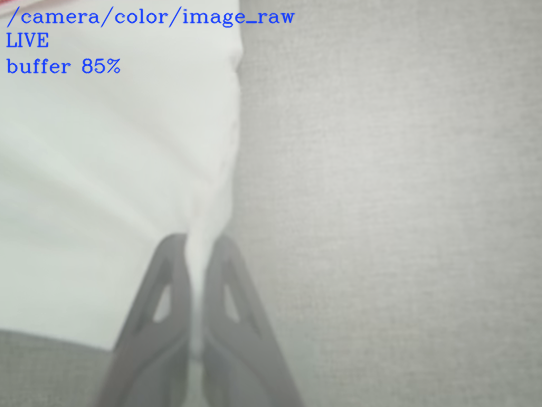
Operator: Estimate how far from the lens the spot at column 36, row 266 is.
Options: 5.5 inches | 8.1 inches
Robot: 5.5 inches
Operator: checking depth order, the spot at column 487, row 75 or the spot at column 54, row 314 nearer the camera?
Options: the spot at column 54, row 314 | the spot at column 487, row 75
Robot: the spot at column 54, row 314
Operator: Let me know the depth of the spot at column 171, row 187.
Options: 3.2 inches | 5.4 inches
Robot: 5.4 inches
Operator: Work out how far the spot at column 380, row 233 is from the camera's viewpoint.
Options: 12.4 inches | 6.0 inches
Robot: 6.0 inches
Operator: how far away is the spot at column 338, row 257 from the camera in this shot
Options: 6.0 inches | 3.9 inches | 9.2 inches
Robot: 6.0 inches
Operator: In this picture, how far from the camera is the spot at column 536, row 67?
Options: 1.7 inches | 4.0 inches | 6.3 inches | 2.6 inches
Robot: 6.3 inches
